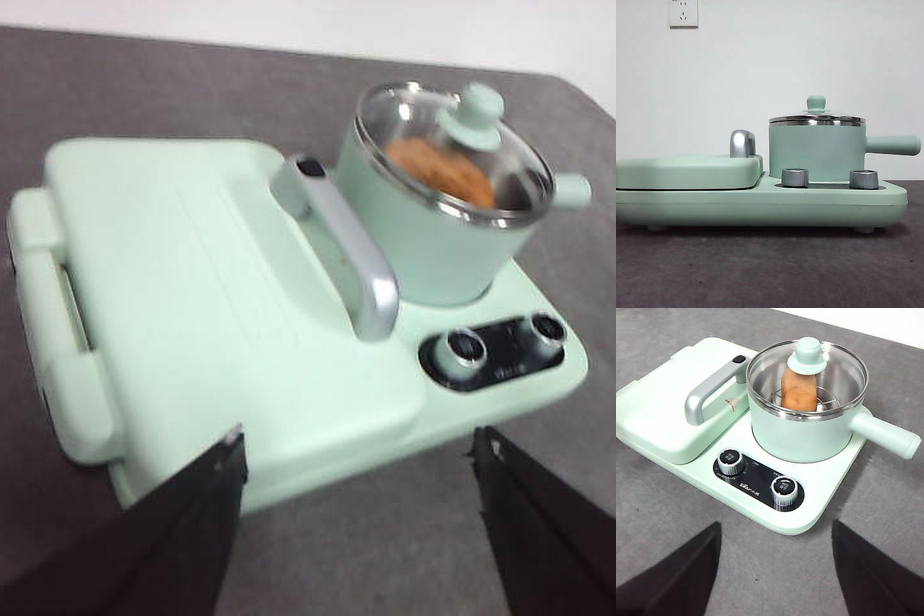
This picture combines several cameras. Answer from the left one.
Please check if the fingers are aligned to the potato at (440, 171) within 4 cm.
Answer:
nope
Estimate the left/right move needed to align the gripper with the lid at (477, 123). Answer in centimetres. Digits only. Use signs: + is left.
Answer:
-7.6
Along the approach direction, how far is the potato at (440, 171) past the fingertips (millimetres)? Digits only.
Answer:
314
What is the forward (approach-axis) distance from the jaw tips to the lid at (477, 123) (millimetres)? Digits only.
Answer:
310
